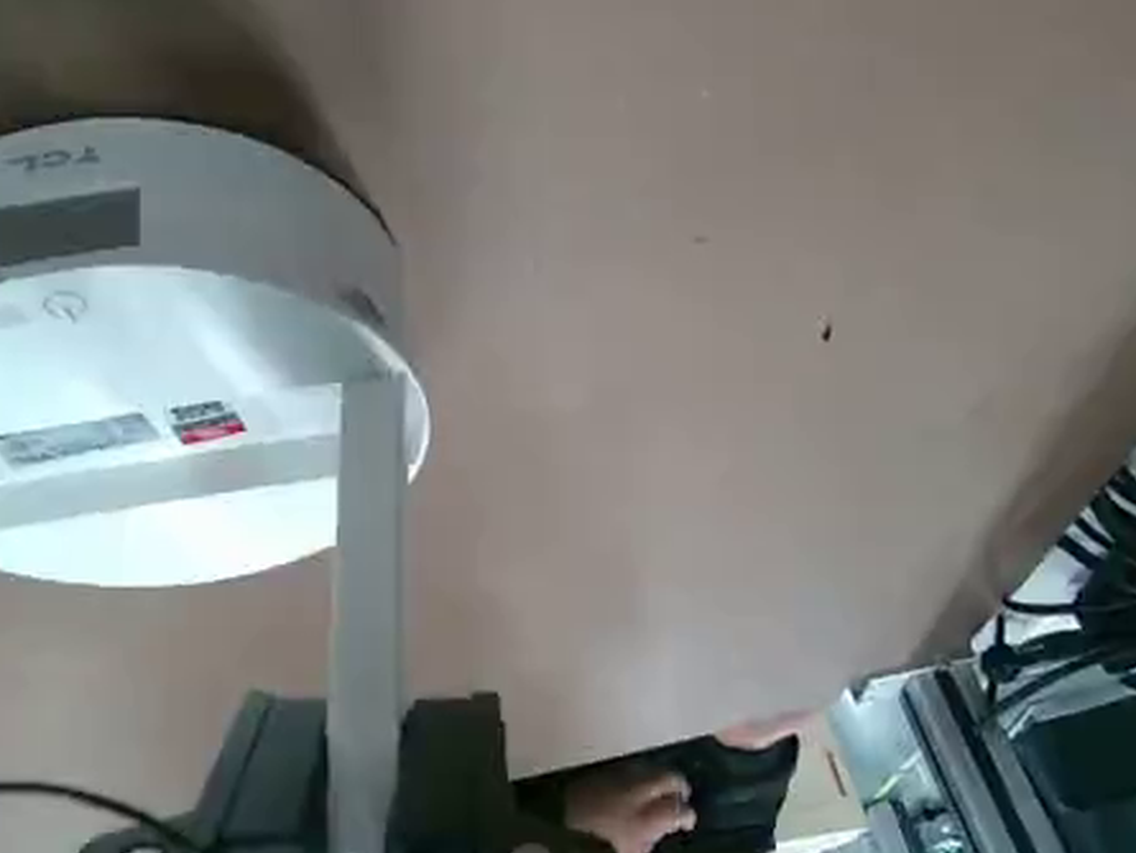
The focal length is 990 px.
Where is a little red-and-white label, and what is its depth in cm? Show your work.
Pixel: (210, 422)
Opposite edges: (171, 427), (237, 417)
Size in the image = √((237 - 171)² + (427 - 417)²) = 67 px
Real size ≈ 1.4 cm
Distance = focal length × real size / size in the image = 990 × 1.4 / 67 = 20.7 cm
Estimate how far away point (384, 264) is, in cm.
20.4
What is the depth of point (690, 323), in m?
0.263
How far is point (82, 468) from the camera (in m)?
0.220
